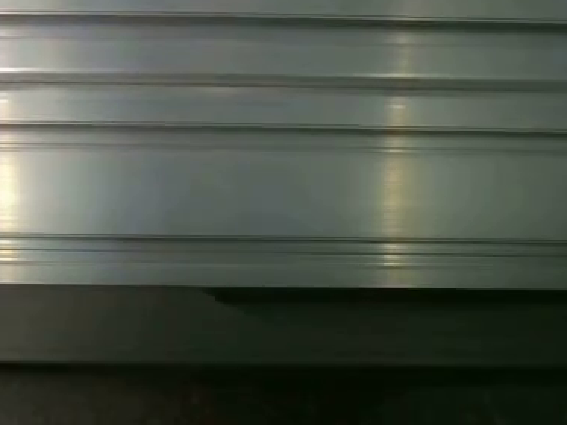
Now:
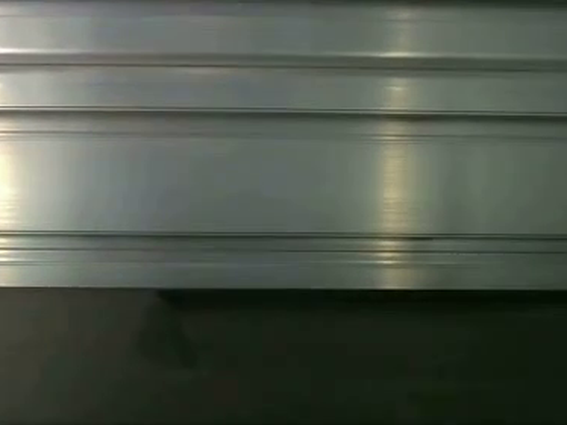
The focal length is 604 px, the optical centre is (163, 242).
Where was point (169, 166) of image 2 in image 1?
[174, 182]
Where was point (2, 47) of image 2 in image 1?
[12, 67]
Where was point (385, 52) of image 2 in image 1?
[388, 73]
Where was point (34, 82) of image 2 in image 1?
[42, 99]
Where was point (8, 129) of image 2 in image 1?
[15, 141]
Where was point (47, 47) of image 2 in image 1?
[57, 67]
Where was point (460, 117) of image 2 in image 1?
[458, 137]
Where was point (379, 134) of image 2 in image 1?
[380, 147]
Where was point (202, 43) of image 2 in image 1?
[209, 64]
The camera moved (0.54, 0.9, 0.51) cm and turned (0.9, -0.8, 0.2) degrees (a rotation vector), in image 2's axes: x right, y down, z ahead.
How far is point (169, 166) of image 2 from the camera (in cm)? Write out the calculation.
Same point in image 1: (174, 182)
Lens distortion: small
Without the rotation = (174, 182) rotated by (-0.9, 0.8, -0.2) degrees = (182, 191)
Shift in y = 191 - 166 = 25 px
Pixels from centre = 191 - 242 = -51 px
Depth = (focal length · move down - pixels from centre · move ahead) / shift = (604 · 0.9 - (-51) · 0.51) / 25 = (543.6 - (-26.01)) / 25 = 569.61 / 25 = 22.8 cm
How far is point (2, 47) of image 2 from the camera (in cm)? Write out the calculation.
Same point in image 1: (12, 67)
Lens distortion: small
Without the rotation = (12, 67) rotated by (-0.9, 0.8, -0.2) degrees = (21, 78)
Shift in y = 78 - 47 = 31 px
Pixels from centre = 78 - 242 = -164 px
Depth = (focal length · move down - pixels from centre · move ahead) / shift = (604 · 0.9 - (-164) · 0.51) / 31 = (543.6 - (-83.64)) / 31 = 627.24 / 31 = 20.2 cm
